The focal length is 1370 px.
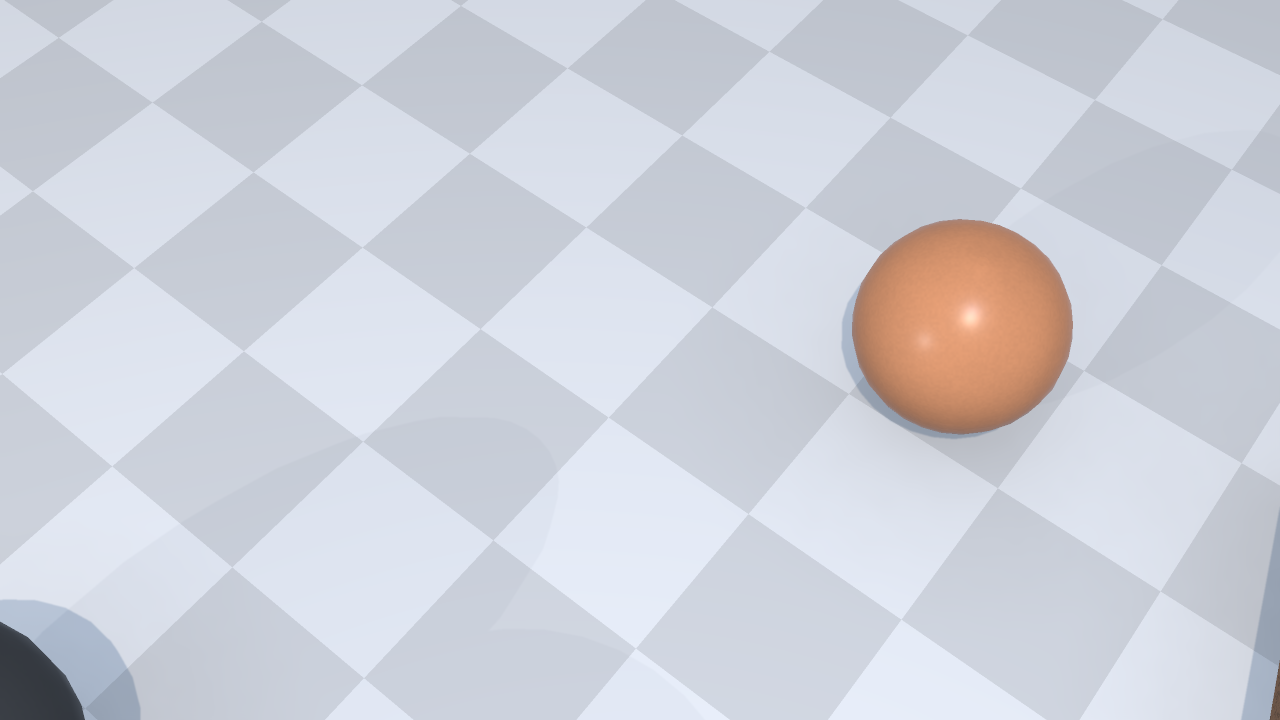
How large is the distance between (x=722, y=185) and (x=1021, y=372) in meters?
0.10

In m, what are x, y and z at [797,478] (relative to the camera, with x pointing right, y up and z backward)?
(0.032, -0.024, -0.278)

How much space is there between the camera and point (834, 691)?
0.25 meters

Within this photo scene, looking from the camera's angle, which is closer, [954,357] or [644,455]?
[954,357]

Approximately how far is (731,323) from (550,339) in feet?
0.13

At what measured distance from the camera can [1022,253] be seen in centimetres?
25.9

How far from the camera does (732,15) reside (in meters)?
0.35

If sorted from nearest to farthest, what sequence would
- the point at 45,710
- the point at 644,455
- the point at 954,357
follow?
1. the point at 45,710
2. the point at 954,357
3. the point at 644,455

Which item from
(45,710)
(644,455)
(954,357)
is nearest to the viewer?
(45,710)

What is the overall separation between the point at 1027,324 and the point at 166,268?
18.7 cm

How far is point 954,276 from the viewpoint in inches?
10.00

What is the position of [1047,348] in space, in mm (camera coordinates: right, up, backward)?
(76, 2, -256)

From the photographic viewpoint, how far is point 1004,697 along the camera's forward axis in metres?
0.25

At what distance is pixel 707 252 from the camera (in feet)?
1.02

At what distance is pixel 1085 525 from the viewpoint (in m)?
0.27

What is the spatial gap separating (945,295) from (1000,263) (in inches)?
0.48

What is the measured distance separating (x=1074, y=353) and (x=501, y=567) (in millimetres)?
131

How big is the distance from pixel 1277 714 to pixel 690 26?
0.684ft

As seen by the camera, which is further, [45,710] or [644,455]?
[644,455]

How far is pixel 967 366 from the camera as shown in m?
0.25

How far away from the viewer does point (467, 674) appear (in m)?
0.26

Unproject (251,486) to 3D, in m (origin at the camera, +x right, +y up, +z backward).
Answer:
(-0.079, -0.026, -0.278)
